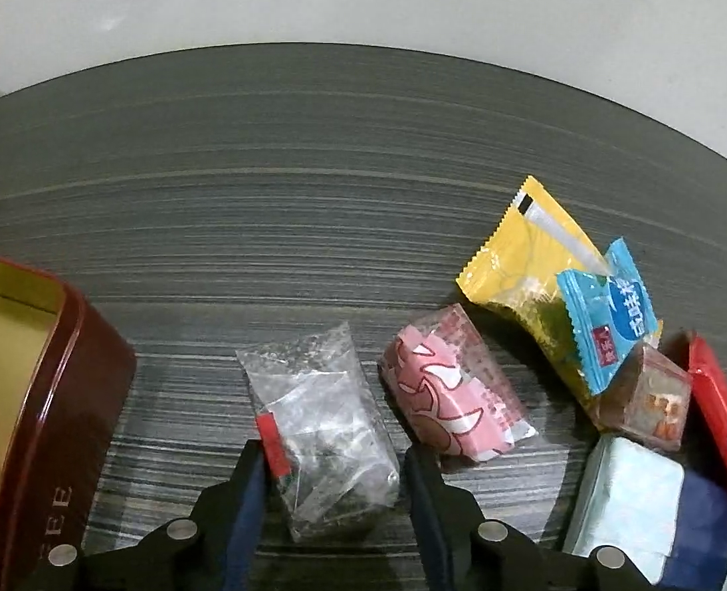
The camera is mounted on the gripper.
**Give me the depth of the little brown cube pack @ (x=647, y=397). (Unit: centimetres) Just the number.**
12.1

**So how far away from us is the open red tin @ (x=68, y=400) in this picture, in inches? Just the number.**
3.8

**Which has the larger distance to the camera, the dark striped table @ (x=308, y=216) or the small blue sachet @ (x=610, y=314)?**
dark striped table

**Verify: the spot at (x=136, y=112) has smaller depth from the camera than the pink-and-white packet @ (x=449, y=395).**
nope

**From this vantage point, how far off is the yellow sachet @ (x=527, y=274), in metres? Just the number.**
0.149

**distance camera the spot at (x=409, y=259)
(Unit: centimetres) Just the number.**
17.5

